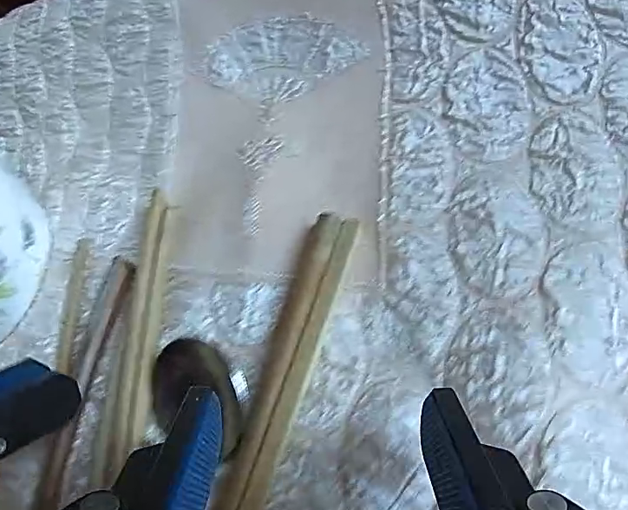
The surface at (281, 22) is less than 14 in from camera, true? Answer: yes
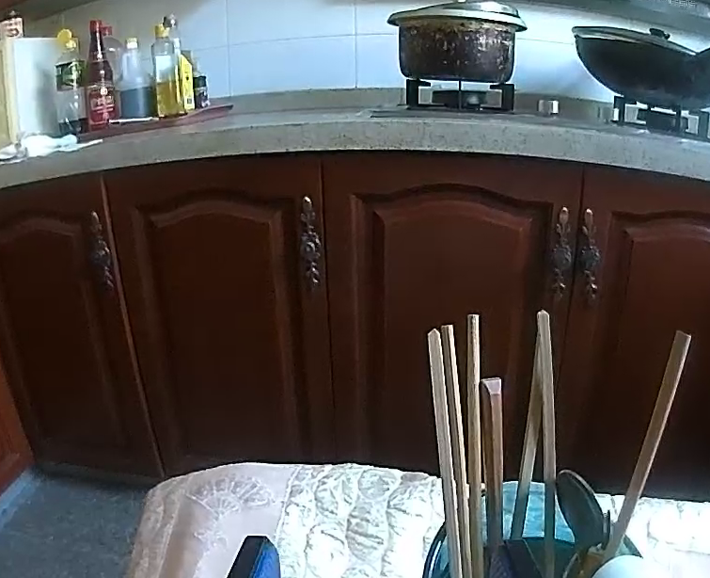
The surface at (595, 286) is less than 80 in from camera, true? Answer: yes
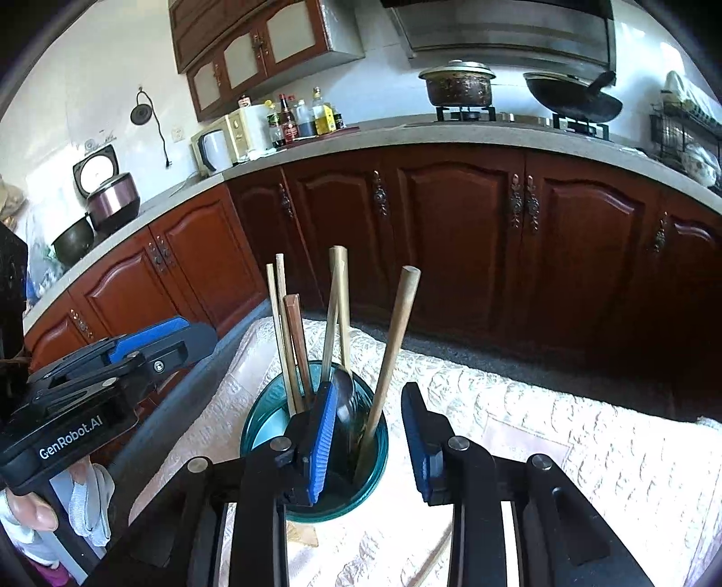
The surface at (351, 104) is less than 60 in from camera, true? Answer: yes
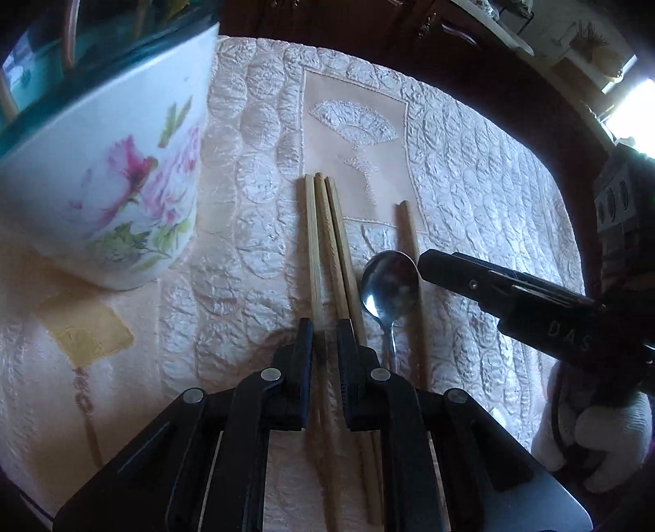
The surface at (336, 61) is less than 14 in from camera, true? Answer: yes
